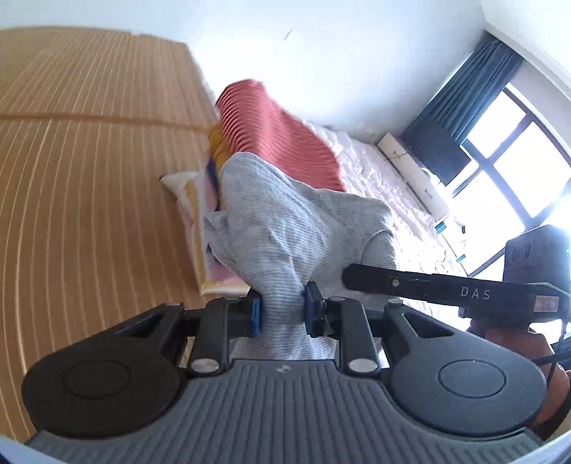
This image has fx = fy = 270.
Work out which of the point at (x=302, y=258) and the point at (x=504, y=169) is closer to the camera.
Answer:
the point at (x=302, y=258)
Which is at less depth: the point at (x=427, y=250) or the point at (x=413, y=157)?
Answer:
the point at (x=427, y=250)
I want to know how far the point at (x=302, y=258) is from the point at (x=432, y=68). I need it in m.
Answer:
approx. 2.96 meters
